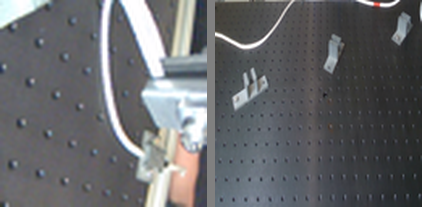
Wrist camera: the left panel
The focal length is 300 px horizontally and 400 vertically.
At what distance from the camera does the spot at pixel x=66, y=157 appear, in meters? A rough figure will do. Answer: 0.25
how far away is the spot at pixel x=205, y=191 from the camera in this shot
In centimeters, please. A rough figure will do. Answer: 53
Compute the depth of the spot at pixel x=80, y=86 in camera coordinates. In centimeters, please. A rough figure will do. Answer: 26
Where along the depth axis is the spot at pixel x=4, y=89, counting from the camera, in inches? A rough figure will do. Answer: 8
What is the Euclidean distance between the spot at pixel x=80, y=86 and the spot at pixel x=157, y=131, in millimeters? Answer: 109
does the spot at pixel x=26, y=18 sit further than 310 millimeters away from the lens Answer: nope
